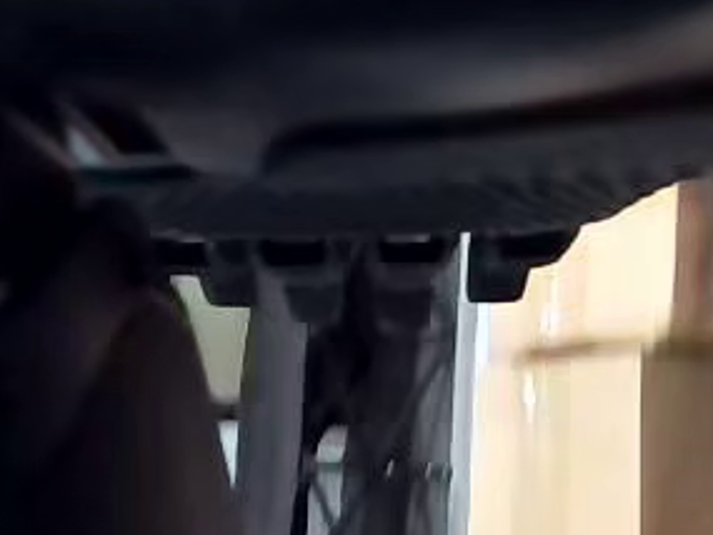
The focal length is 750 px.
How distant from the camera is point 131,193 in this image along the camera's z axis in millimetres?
68

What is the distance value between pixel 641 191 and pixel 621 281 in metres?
0.28

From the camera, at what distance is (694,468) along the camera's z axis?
30.0 centimetres

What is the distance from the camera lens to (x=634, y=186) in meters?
0.08

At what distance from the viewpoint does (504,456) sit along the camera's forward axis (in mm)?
400

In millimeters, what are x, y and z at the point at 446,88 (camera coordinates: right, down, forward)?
(6, -12, 57)

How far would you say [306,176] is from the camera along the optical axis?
0.215 ft

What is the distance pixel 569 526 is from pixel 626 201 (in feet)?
0.98

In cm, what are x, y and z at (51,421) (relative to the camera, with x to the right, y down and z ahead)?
(-2.1, 1.1, 5.0)

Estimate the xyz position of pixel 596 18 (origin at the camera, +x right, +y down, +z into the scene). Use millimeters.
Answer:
(15, -16, 54)

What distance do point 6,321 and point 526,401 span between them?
1.193 ft

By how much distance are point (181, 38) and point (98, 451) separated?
0.095 feet

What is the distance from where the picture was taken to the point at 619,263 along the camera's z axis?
0.34 m

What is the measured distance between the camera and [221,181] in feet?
0.22

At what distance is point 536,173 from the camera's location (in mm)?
70

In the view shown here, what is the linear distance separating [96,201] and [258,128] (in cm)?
1.6

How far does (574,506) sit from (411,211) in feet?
0.99

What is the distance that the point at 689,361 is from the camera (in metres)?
0.31
